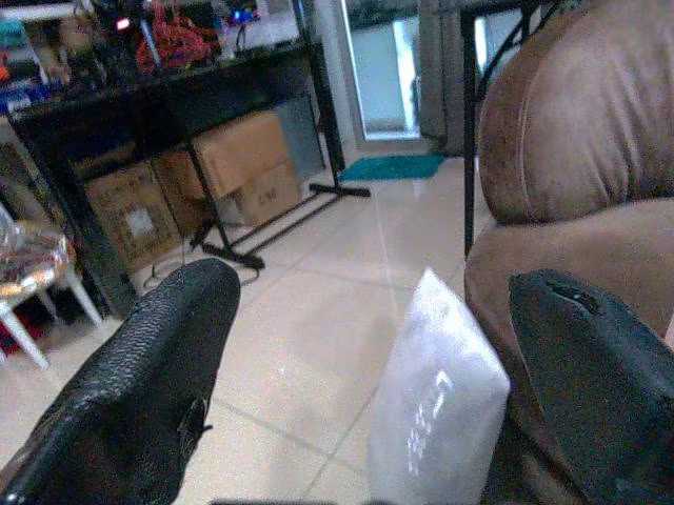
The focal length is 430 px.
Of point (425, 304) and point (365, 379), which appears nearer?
point (425, 304)

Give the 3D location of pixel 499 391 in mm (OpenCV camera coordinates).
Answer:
(175, 157, 480)

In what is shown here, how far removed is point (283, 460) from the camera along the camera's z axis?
87.3 cm

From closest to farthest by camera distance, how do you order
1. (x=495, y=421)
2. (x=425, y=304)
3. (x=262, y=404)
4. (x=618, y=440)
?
1. (x=618, y=440)
2. (x=495, y=421)
3. (x=425, y=304)
4. (x=262, y=404)

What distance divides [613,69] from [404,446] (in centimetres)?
64.5

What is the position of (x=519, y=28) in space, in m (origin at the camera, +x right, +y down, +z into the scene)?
(0.438, -0.554, 1.063)

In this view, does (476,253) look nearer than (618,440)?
No

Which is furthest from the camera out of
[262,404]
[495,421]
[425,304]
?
[262,404]

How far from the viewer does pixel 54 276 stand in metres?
1.251

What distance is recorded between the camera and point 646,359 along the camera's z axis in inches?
2.44

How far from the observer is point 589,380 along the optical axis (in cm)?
7.3

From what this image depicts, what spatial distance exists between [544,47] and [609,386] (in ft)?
2.488

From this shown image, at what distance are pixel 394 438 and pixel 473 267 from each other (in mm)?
279

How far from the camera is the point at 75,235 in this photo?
131.4cm

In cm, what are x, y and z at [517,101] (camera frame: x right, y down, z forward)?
(27.1, -23.3, 66.6)

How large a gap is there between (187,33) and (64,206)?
657 millimetres

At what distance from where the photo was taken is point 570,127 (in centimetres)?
66.4

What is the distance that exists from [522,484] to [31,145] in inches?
55.36

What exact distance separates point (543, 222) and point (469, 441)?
38.3 centimetres

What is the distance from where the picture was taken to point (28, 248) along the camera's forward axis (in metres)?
1.224

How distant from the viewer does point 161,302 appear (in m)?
0.073

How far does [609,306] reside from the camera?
7.2 cm

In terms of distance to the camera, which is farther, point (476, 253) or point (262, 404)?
point (262, 404)
